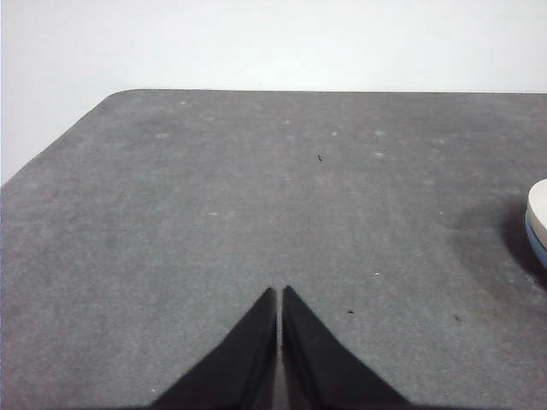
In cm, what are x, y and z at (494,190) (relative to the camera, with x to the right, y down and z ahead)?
(22.9, -1.7, 41.7)

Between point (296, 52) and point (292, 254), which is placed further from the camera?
point (296, 52)

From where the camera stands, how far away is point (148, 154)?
47.9cm

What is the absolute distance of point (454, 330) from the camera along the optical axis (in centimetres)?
25.8

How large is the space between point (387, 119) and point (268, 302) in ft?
1.757

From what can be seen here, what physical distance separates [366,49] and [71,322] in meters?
0.609

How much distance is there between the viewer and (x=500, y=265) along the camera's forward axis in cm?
31.4

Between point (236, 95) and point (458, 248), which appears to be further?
point (236, 95)

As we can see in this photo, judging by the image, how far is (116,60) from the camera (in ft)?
2.194

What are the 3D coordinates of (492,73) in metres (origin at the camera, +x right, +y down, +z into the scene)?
(0.381, -0.237, 0.700)

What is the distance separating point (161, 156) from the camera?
0.475 m

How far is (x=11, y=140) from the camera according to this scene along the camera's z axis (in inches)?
28.82

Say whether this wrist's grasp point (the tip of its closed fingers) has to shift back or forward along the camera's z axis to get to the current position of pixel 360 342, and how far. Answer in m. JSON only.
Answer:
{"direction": "forward", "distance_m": 0.127}

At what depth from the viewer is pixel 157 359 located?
23.8 centimetres

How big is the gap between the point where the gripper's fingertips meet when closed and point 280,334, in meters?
0.138

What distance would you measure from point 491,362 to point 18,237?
37.4cm

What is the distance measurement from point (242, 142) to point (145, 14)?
30.6 centimetres

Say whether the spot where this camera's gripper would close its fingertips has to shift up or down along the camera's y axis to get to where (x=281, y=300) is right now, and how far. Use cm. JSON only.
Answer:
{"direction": "down", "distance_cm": 3.9}

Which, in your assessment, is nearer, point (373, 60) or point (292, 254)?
point (292, 254)

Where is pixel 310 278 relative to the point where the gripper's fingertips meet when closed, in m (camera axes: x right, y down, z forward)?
(0.023, 0.027, 0.175)

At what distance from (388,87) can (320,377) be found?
706 mm

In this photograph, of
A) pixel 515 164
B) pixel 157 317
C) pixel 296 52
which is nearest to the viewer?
pixel 157 317

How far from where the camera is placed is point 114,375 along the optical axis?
22.8cm

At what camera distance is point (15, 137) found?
72.9cm

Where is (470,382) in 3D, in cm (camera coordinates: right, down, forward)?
(11.1, 10.3, 22.7)

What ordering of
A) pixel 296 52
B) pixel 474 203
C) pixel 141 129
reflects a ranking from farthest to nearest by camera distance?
pixel 296 52 > pixel 141 129 > pixel 474 203

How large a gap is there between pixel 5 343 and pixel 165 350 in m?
0.102
